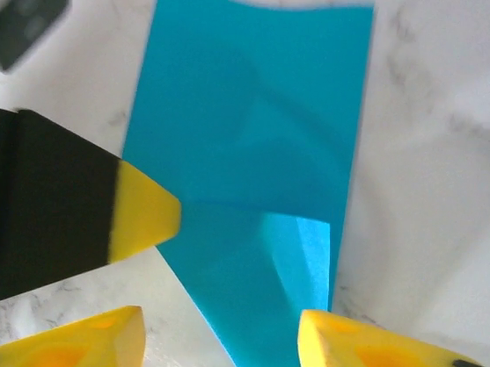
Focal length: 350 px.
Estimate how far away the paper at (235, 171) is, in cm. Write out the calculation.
Real span ≈ 16.0 cm
Opposite edges: (212, 329), (260, 6)
Span in pixels = √((260 - 212)² + (329 - 6)²) = 327 px
Distance = focal length · real span / span in pixels = 350 · 16.0 / 327 = 17.1 cm
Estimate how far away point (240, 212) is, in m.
0.159
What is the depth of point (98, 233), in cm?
11.3
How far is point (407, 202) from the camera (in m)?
0.134
